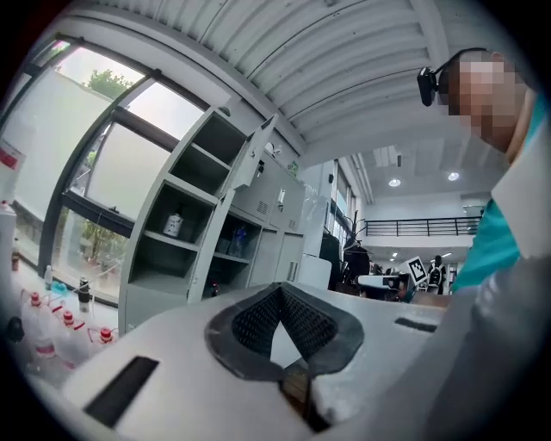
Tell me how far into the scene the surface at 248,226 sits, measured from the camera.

Around 784 mm.

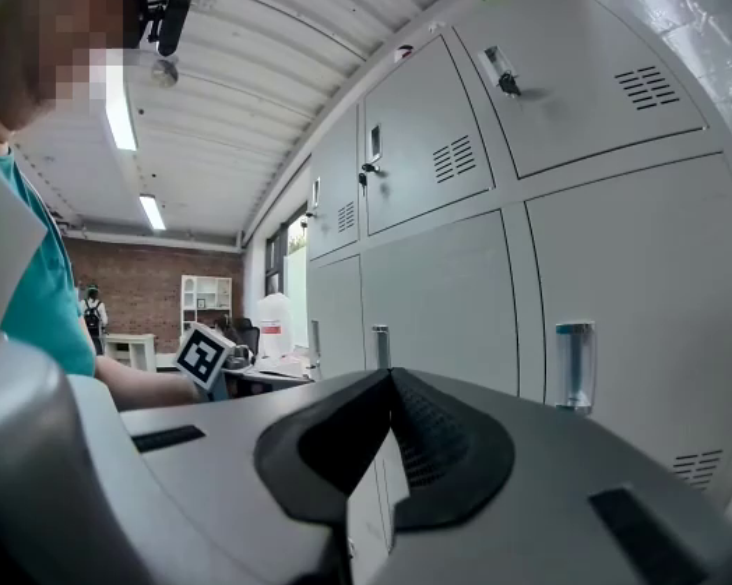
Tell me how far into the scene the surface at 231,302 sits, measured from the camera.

Around 3756 mm.

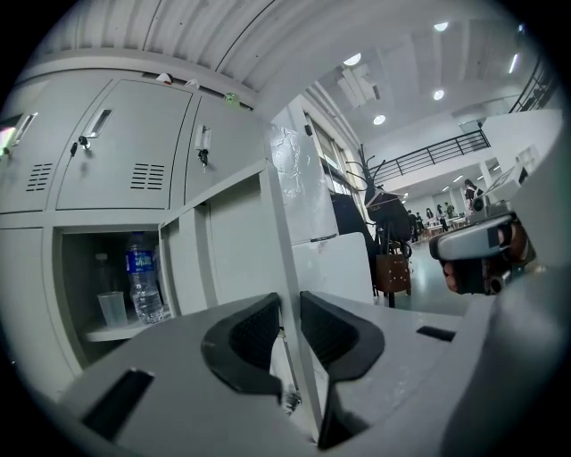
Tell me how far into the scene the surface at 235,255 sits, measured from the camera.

Around 138 mm.

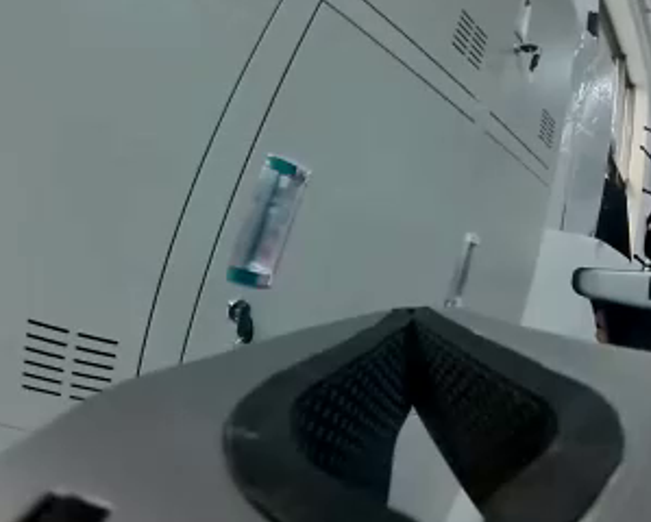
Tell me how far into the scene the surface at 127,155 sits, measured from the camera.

Around 212 mm.

